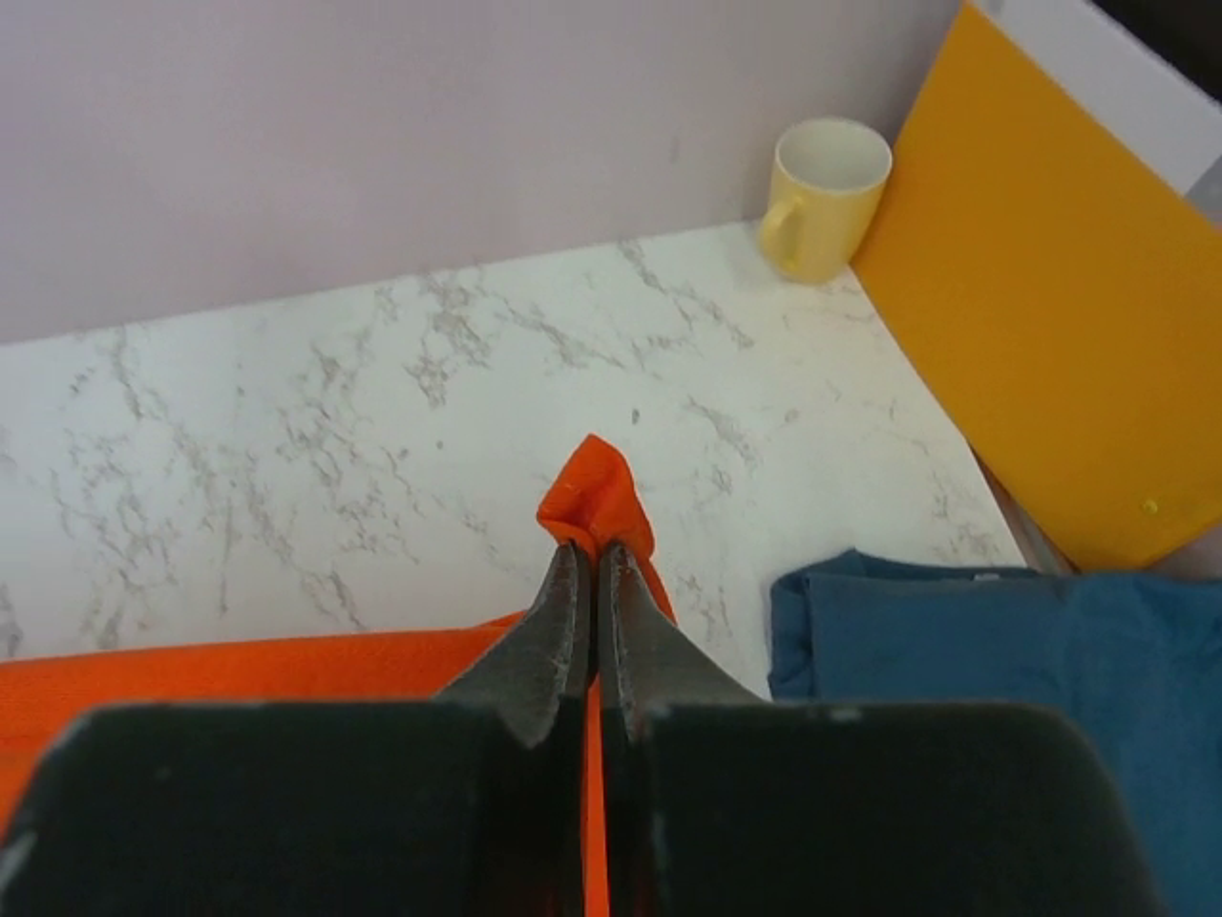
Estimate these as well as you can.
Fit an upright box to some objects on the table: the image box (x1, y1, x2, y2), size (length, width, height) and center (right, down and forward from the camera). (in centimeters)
yellow mug: [758, 118, 892, 283], [11.0, 7.8, 10.4], [15.3, -17.1, 55.4] cm

